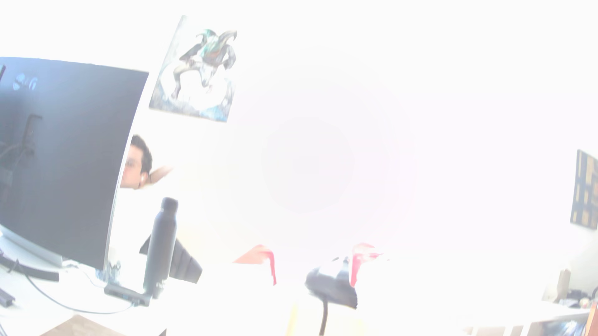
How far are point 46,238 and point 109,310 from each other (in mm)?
235

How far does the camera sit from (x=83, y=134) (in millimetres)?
693

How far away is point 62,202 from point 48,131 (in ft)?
0.557

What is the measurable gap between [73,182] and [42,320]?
0.360m

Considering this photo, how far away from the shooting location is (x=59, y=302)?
52.6 centimetres

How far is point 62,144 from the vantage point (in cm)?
67.6

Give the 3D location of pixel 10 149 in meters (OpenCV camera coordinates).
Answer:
(-0.745, -0.065, 0.629)

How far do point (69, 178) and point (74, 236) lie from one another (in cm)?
12.8

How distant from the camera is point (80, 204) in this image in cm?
68.4

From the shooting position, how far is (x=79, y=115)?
0.690 meters

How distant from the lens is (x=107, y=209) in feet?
2.302

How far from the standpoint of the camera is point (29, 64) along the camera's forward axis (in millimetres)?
647

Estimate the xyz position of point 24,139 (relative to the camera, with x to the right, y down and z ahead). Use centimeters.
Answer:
(-69.2, -8.7, 64.3)

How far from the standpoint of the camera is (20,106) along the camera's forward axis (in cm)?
63.9

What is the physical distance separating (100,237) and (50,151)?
9.30 inches

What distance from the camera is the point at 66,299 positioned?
1.872 ft

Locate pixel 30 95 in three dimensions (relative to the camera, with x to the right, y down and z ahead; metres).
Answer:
(-0.688, -0.195, 0.650)

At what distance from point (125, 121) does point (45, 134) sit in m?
0.227
